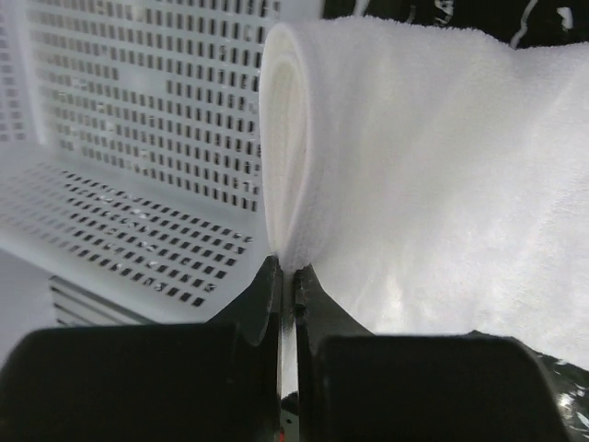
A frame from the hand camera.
Report the depth difference of the spot at pixel column 17, row 145 with respect to the spot at pixel column 468, row 29. [centimetres] No need to be exact. Leave out the unit. 15
